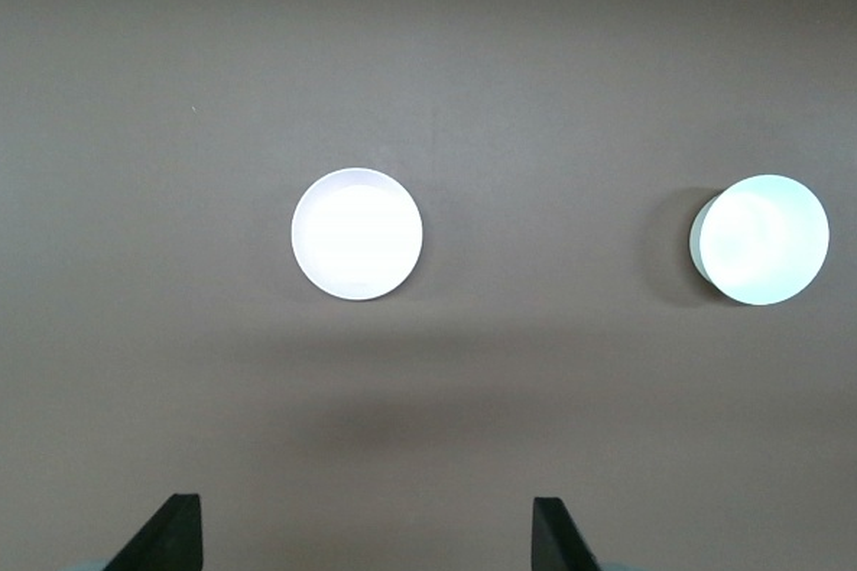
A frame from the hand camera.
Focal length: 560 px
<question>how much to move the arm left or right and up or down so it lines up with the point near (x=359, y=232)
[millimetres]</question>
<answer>Left: 35 millimeters, up: 90 millimeters</answer>
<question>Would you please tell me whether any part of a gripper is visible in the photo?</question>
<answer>Yes, it is.</answer>
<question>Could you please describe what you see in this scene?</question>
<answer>Two round, pale objects sit on a plain greyish-brown surface, one left of centre and the other near the right edge. The one on the left looks white, while the one on the right looks like a cup with a slight mint tint. Two dark gripper fingers are visible at the bottom of the view.</answer>
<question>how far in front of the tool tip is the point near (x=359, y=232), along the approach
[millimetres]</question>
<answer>398 millimeters</answer>
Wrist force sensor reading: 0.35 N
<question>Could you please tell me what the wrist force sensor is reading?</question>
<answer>The wrist force sensor is reading 0.35 N.</answer>
